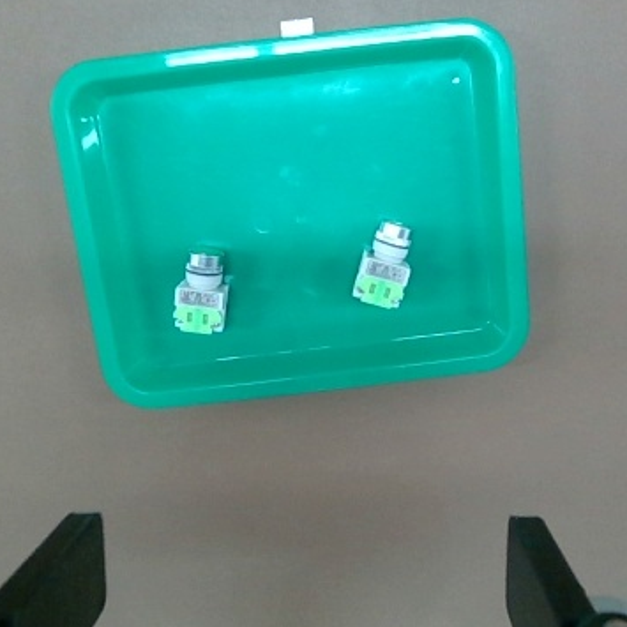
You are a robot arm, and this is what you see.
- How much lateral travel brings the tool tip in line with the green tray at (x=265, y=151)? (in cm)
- Left by 5.6 cm.
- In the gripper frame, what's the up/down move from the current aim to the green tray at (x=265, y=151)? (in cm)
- Up by 12.3 cm.
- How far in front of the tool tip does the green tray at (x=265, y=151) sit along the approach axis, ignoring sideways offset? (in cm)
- Approx. 36.8 cm.
